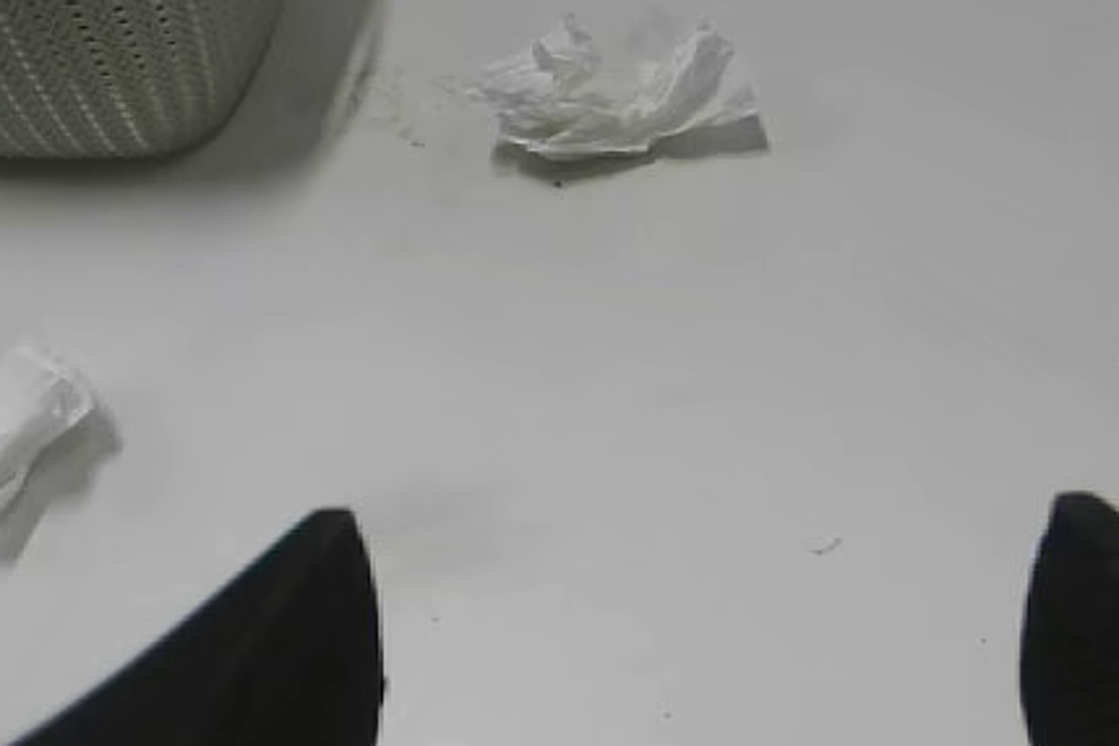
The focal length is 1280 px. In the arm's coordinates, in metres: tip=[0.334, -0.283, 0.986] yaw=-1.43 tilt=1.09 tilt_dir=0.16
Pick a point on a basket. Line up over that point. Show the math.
Basket: at (95, 48)
Spot straight below the gripper: below the image
Error right in the image ≈ -0.187 m
Error up in the image ≈ 0.261 m
Image right, in the arm's axes = (cos(yaw), sin(yaw)) = (cos(-1.43), sin(-1.43)) = (0.140, -0.990)
Image up, in the arm's axes = (-sin(yaw), cos(yaw)) = (0.990, 0.140)
Move = error right × image right + error up × image up = -0.187 × (0.140, -0.990) + 0.261 × (0.990, 0.140) = (0.232, 0.222) m
Goal = tip + move = (0.334, -0.283) + (0.232, 0.222) = (0.566, -0.061) m
Distance to move = √(0.232² + 0.222²) = 0.321 m
Lined up already (within 0.02 m)? 0.321 ≥ 0.02, so no
